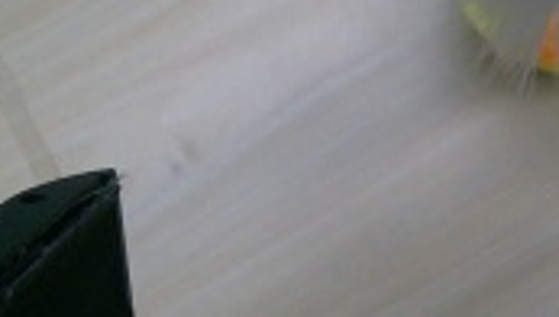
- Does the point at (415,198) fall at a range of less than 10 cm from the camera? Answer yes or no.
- No
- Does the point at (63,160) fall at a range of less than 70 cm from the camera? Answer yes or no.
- Yes
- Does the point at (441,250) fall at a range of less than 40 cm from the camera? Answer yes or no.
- Yes
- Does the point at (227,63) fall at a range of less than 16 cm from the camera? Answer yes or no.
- No
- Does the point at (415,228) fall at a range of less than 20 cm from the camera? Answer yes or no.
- No
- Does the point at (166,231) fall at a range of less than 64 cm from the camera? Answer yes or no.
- Yes
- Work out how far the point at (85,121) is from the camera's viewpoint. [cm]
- 29 cm
